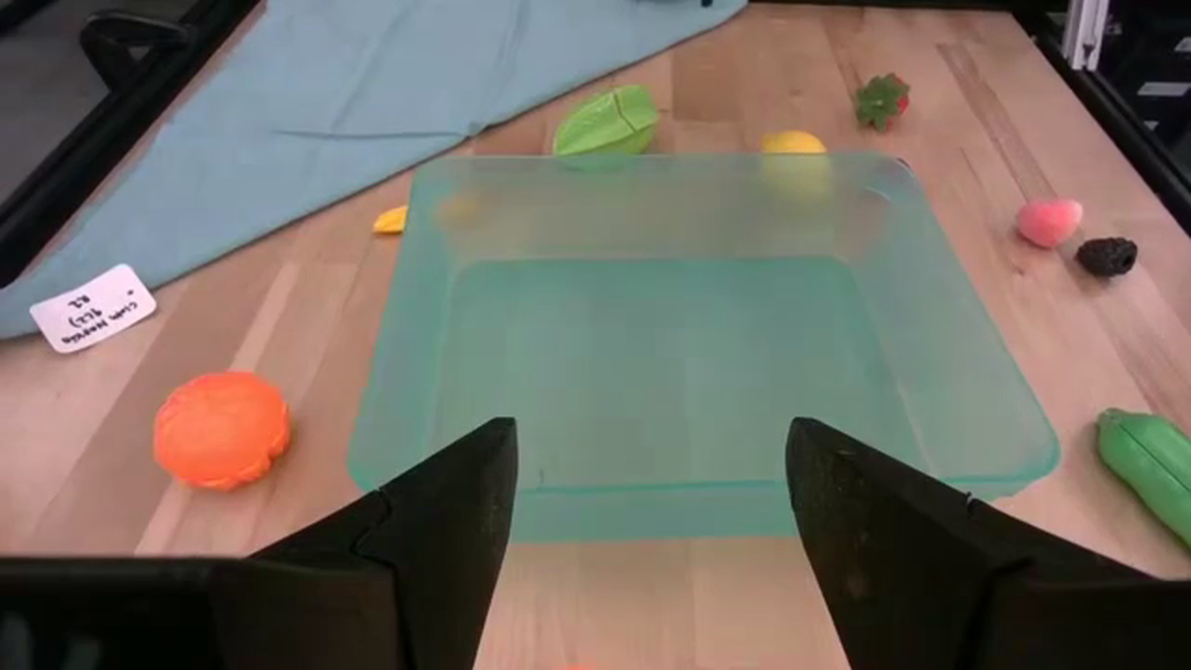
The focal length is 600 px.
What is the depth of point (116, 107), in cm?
42.7
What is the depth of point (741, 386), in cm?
30.4
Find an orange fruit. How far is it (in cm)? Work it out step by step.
Position in the image: (220, 427)
Opposite edges: (222, 373), (222, 488)
Apparent span = 488 - 373 = 115 px
Physical span ≈ 4.9 cm
Depth = focal length × physical span / apparent span = 600 × 4.9 / 115 = 25.6 cm
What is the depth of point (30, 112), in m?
1.849
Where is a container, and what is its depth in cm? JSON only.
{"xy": [652, 304], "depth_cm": 33.7}
